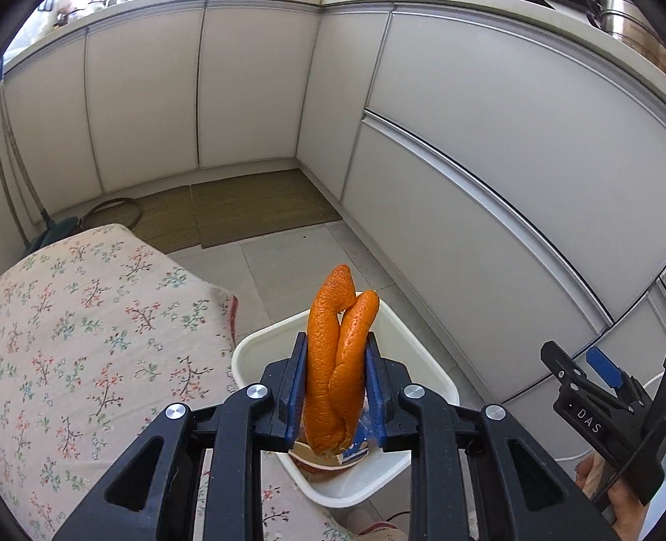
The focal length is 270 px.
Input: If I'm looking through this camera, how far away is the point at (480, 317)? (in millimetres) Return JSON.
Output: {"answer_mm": 480}
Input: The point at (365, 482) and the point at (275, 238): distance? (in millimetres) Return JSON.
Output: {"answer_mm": 710}
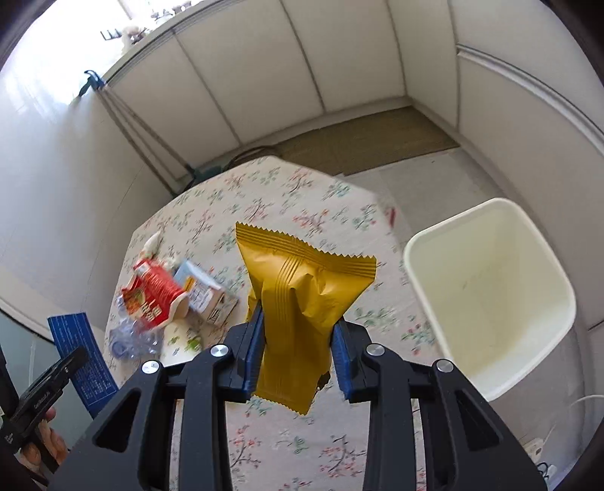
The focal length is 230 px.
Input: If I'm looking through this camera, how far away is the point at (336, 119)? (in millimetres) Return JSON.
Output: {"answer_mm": 930}
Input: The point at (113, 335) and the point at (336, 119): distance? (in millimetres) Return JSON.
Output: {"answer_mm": 1095}
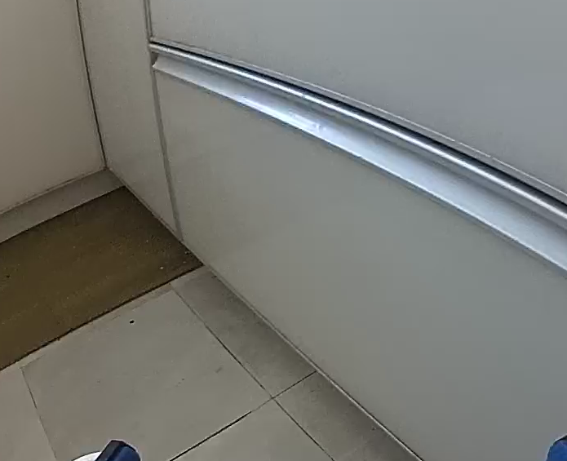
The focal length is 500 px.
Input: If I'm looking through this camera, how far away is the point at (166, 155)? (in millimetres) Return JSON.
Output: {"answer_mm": 719}
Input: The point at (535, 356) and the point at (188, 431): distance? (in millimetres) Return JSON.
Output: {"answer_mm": 464}
